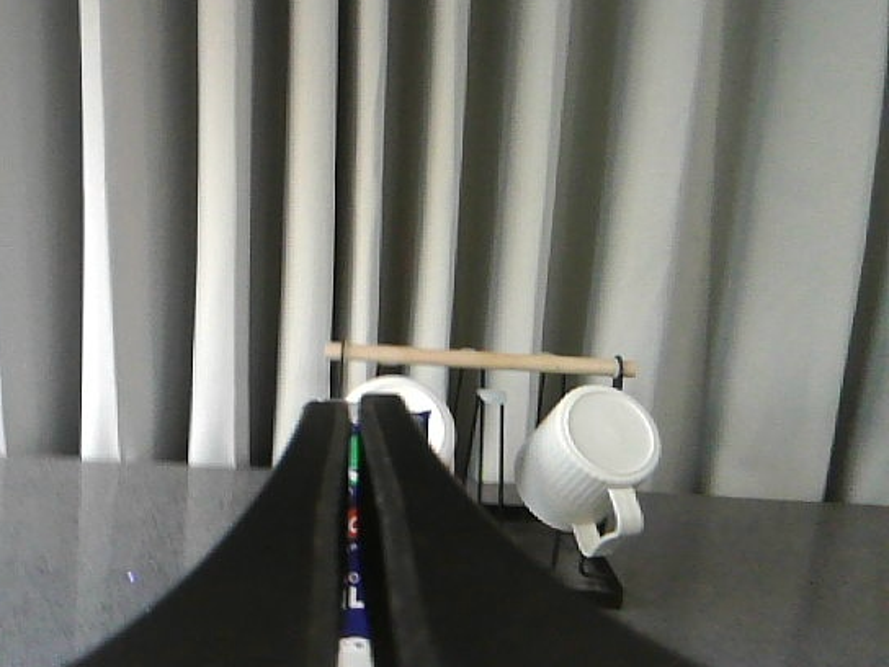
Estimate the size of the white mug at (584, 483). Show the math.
Physical size ≈ 11.5 cm
Endpoints: (549, 525), (646, 412)
Apparent size = √((646 - 549)² + (525 - 412)²) = 149 px
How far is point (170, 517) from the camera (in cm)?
71.7
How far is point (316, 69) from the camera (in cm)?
73.1
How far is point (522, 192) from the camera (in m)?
0.752
